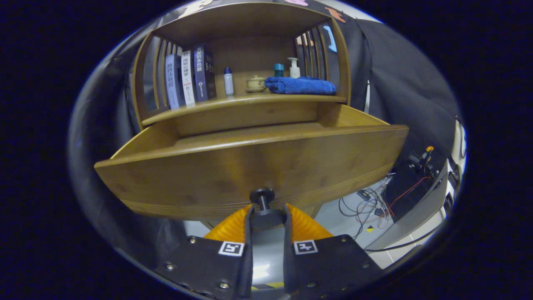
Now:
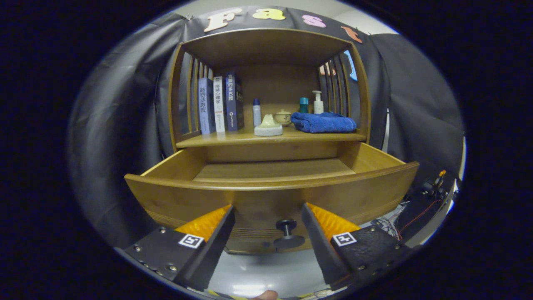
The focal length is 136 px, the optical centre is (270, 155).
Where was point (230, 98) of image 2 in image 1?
[198, 69]
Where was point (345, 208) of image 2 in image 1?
[334, 170]
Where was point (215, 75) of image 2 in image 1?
[184, 51]
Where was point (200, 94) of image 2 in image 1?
[167, 70]
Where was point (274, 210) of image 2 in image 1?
[246, 176]
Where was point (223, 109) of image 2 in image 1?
[192, 81]
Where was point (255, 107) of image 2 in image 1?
[227, 76]
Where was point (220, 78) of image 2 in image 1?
[188, 52]
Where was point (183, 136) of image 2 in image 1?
[150, 113]
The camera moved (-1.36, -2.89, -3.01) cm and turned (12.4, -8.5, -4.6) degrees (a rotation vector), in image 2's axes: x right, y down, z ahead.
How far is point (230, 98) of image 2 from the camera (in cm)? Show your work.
Match in image 1: (198, 69)
Lens distortion: too large to triangulate
Depth by eye ≈ 44.3 cm
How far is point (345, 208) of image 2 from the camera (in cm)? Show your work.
Match in image 1: (334, 170)
Lens distortion: too large to triangulate
Depth by eye ≈ 15.0 cm
